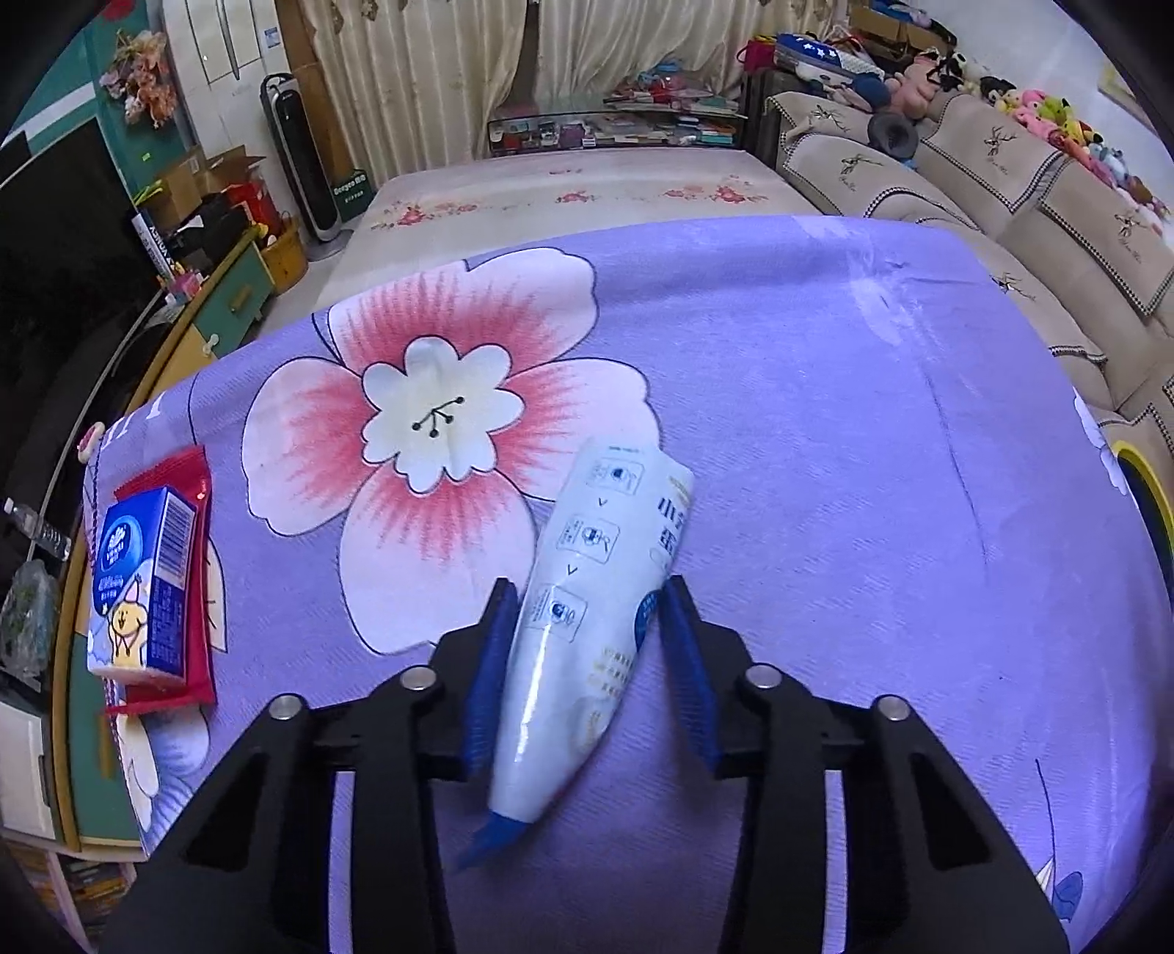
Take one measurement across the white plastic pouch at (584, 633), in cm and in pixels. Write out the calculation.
True size: about 3.0 cm
Edge pixels: (521, 609), (636, 654)
Apparent size = sqrt((636 - 521)^2 + (654 - 609)^2) = 123 px
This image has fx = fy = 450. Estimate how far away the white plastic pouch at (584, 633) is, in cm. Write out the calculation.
Distance = focal length * true size / apparent size = 450 * 3.0 / 123 = 11.0 cm
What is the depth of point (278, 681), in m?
0.106
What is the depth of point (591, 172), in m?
1.481
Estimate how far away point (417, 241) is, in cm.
125.0
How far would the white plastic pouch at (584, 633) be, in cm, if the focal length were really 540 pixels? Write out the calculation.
Distance = focal length * true size / apparent size = 540 * 3.0 / 123 = 13.2 cm
